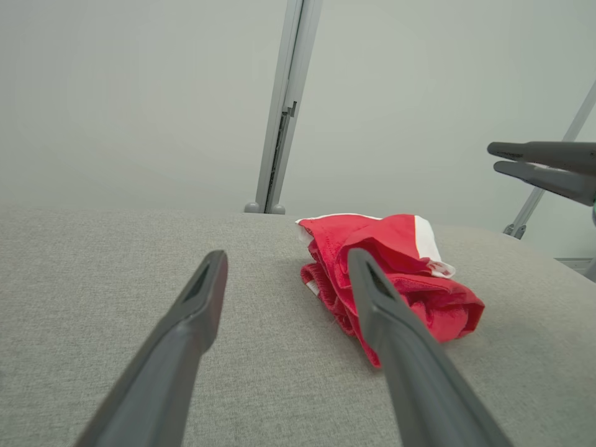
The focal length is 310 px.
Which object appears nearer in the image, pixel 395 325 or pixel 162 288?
pixel 395 325

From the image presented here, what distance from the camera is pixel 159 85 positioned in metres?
0.595

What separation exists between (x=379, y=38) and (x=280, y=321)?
68.8 centimetres

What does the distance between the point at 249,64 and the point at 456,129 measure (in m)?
0.604

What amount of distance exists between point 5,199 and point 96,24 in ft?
1.320

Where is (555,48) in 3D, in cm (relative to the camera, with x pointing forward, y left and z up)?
(83.0, -73.3, 49.9)

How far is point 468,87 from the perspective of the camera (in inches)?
31.99

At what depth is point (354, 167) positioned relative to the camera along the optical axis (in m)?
0.831

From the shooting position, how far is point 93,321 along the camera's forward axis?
21.8 centimetres

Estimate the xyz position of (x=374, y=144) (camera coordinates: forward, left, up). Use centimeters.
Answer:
(81.4, -20.3, 20.7)

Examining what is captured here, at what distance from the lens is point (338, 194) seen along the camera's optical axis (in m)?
0.856

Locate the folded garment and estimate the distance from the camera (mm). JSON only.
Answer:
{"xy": [334, 256], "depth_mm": 249}

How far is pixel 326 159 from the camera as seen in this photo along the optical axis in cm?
79.5

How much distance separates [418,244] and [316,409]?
157 mm

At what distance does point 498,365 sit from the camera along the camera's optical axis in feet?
0.882

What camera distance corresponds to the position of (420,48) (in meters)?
0.722

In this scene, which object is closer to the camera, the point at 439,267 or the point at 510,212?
the point at 439,267

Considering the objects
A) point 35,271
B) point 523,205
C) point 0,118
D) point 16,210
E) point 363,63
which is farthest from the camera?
point 523,205
